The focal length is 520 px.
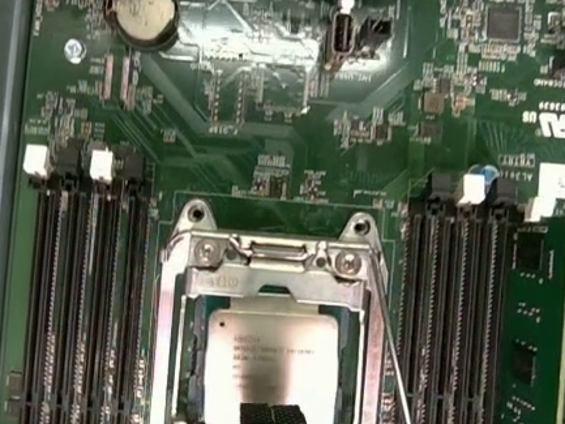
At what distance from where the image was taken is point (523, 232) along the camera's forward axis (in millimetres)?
171

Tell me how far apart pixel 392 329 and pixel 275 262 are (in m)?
0.045

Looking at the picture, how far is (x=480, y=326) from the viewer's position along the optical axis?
0.583 feet

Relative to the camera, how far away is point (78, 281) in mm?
167

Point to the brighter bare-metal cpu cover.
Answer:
(259, 278)

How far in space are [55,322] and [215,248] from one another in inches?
2.34

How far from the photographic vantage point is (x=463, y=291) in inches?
6.99

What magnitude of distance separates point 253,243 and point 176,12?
0.270ft

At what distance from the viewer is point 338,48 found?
0.168 meters

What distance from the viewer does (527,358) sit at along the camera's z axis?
6.42 inches

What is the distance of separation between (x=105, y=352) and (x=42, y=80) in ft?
0.312

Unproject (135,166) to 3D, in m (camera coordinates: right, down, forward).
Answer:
(-0.045, -0.014, 0.154)

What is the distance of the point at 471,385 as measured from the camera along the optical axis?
178 mm

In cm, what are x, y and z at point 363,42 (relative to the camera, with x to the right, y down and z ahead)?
(2.7, -5.7, 17.7)

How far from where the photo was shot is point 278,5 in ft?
0.583

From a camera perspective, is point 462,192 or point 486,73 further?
point 486,73

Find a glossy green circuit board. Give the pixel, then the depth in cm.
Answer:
(245, 137), 17.5 cm
